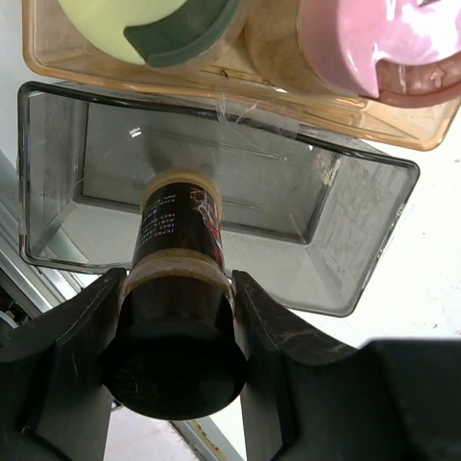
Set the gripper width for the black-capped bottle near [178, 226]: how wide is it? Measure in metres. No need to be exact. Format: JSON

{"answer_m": 0.04}

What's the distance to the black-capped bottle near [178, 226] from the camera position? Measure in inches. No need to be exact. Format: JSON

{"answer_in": 6}

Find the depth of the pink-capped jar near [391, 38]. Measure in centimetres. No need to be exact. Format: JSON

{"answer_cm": 9}

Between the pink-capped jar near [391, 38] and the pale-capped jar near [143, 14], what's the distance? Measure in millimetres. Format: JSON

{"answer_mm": 59}

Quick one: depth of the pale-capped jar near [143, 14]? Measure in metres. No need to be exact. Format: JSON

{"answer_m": 0.09}

